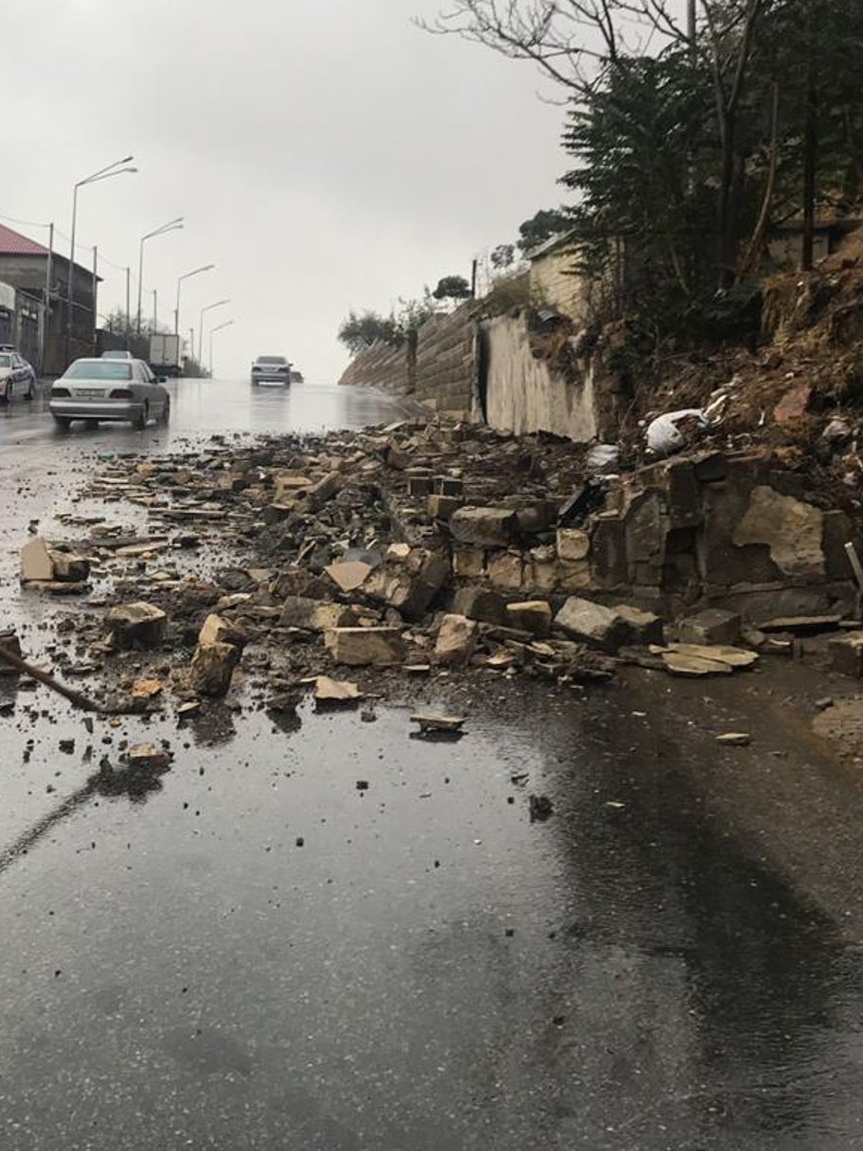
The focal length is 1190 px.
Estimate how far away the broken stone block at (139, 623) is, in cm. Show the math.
Endpoints: (103, 624), (167, 624)
Actual span ≈ 37.1 cm
Apparent span = 167 - 103 = 64 px
Depth = focal length · actual span / apparent span = 1190 · 37.1 / 64 = 689.8 cm
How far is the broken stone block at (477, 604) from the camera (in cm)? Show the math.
Endpoints: (453, 596), (505, 611)
Actual span ≈ 33.6 cm
Apparent span = √((505 - 453)² + (611 - 596)²) = 54 px
Depth = focal length · actual span / apparent span = 1190 · 33.6 / 54 = 740.4 cm
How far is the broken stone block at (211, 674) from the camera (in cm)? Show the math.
Endpoints: (214, 642), (214, 700)
Actual span ≈ 29.7 cm
Apparent span = 700 - 642 = 58 px
Depth = focal length · actual span / apparent span = 1190 · 29.7 / 58 = 609.4 cm
